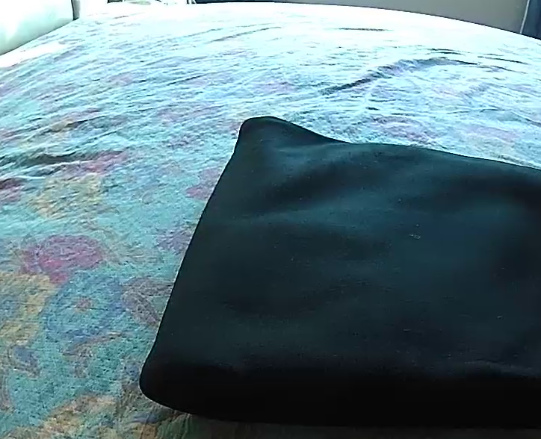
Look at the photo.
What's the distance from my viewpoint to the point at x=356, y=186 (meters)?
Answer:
It's 0.279 m away.
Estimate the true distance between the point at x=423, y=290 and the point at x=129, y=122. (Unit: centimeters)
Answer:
roughly 43.3 cm
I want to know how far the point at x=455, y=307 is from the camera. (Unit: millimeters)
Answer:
Estimated at 190 mm.
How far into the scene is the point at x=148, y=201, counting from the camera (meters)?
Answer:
Looks like 0.366 m.
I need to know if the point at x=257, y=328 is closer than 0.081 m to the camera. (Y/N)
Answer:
N
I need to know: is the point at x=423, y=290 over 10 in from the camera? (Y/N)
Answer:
N
